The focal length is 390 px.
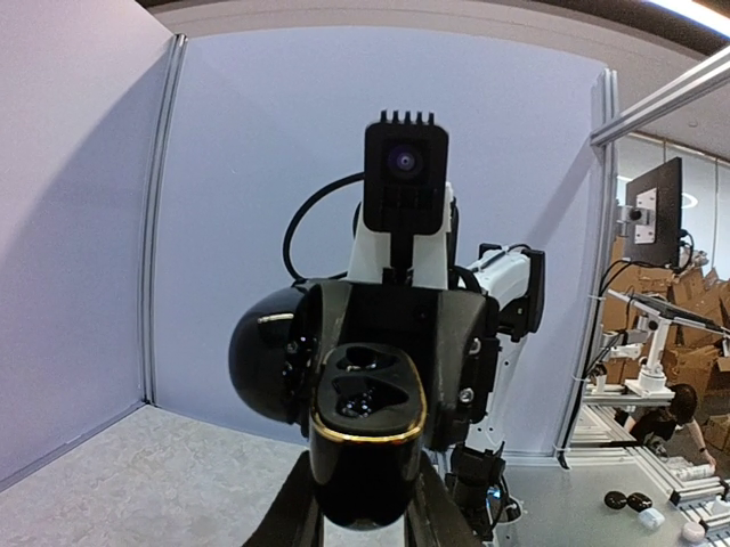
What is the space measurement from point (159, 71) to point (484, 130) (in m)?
0.773

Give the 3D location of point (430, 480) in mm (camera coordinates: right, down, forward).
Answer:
(15, 47, 76)

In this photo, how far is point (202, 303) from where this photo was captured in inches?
33.63

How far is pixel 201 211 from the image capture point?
0.840 m

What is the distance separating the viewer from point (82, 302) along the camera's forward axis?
650 mm

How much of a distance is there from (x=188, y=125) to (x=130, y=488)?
78.8 centimetres

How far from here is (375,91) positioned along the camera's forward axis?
77.0cm

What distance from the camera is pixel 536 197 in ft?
2.434

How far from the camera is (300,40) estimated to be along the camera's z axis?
783 millimetres

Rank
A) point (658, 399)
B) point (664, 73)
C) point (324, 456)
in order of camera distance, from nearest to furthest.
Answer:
point (324, 456) < point (658, 399) < point (664, 73)

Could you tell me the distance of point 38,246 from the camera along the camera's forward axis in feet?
1.709

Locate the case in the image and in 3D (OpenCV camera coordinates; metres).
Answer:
[367, 439], at (0.001, 0.029, 0.063)

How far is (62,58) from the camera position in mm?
480

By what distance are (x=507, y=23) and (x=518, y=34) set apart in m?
0.115

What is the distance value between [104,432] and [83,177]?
1.733ft

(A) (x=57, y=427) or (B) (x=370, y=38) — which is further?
(B) (x=370, y=38)

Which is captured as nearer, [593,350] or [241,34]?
[593,350]

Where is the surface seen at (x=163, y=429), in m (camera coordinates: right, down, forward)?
(-0.436, 0.353, 0.729)
